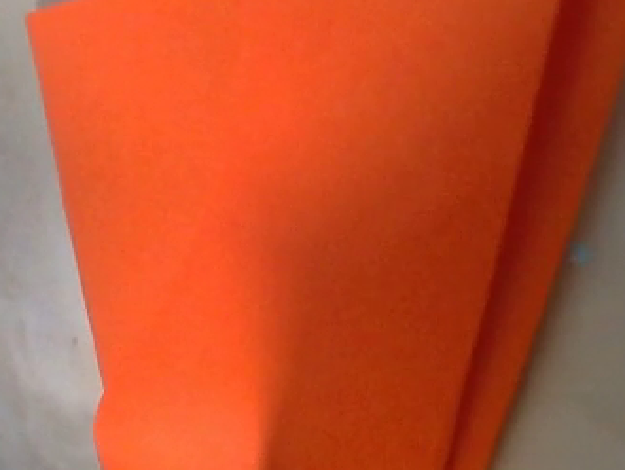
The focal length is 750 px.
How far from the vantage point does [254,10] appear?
73 millimetres

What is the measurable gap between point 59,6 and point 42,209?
34mm

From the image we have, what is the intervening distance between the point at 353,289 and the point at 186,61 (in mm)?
31

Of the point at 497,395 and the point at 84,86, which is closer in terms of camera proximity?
the point at 497,395

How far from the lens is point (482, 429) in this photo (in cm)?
6.9

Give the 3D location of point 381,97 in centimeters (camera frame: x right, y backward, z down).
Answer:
(0.6, -6.7, -1.2)

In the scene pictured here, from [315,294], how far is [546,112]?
32mm

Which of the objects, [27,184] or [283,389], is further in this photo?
[27,184]

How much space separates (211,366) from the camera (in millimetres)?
94

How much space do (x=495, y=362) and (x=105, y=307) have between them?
61 mm

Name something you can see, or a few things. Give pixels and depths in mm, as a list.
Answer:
- folded paper [300,165]: 75 mm

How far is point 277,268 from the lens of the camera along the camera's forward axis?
3.21 inches

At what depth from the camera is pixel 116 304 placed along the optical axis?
4.13 inches

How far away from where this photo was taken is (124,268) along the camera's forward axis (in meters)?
0.101

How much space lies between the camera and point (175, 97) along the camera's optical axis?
84mm

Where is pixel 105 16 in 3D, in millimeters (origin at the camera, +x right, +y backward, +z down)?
(-25, -87, -26)

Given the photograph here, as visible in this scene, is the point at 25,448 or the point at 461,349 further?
the point at 25,448

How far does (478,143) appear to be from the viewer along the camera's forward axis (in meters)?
0.063
